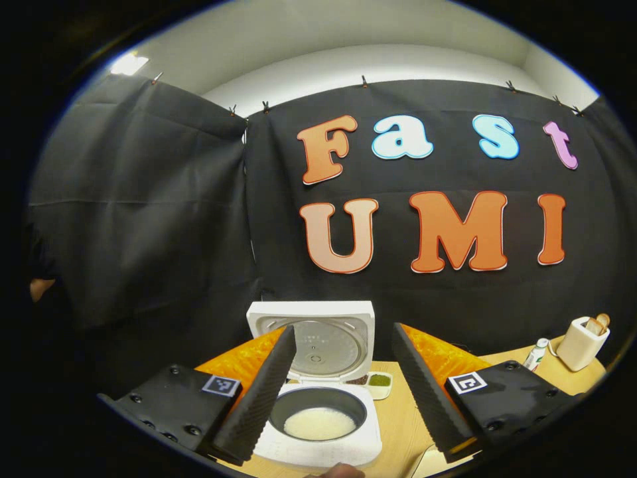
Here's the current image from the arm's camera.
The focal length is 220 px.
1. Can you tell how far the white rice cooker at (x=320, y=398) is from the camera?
0.342 m
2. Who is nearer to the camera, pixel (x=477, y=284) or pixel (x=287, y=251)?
pixel (x=477, y=284)
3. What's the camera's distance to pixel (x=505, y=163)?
0.511 m
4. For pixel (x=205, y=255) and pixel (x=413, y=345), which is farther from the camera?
pixel (x=205, y=255)
